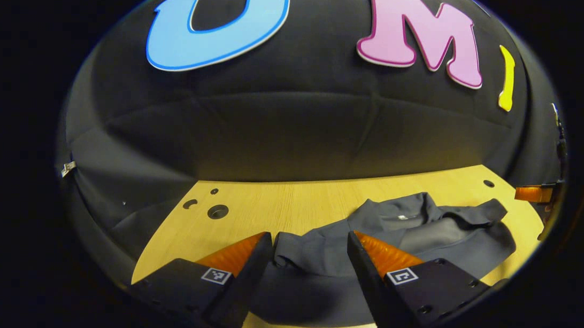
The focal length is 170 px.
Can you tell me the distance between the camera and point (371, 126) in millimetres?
301

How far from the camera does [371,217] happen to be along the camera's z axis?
0.931 ft

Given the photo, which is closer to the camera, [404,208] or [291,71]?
[291,71]

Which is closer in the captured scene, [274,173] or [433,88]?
[433,88]

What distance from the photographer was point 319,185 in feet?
1.37

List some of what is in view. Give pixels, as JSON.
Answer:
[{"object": "grey garment", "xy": [450, 235]}]

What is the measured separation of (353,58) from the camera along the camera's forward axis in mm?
211

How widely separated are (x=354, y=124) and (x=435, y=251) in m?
0.32

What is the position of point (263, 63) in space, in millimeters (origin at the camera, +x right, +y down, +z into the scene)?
(-50, -178, 225)

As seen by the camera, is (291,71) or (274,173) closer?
(291,71)

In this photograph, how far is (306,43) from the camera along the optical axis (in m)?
0.20

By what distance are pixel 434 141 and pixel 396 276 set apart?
412mm

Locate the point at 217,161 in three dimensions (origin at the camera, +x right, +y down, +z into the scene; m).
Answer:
(-0.182, -0.007, 0.388)

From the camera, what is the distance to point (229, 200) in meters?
0.39

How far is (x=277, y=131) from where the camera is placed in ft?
1.05

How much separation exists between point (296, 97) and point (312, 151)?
13.5cm

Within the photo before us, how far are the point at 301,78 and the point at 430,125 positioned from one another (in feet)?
1.00

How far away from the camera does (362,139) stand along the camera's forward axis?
0.33 meters
